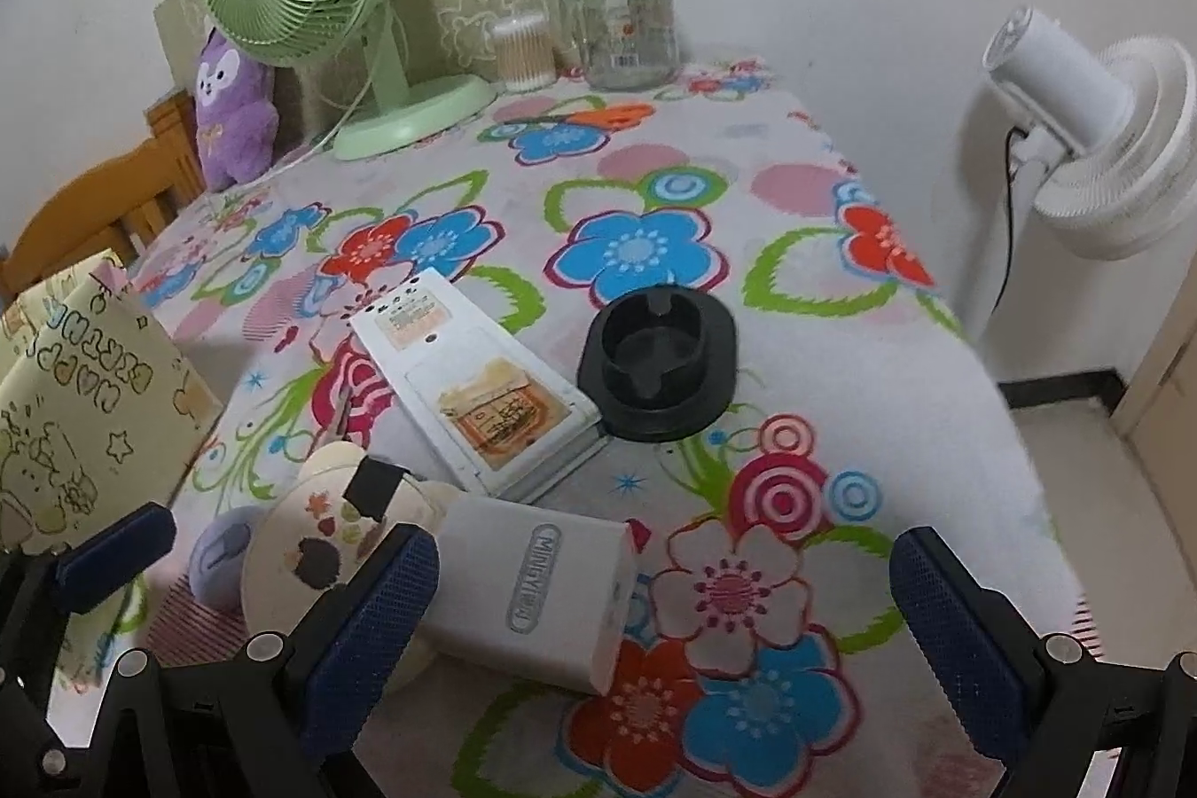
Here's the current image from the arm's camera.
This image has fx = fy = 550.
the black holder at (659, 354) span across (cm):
5.3
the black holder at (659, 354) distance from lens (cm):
18.4
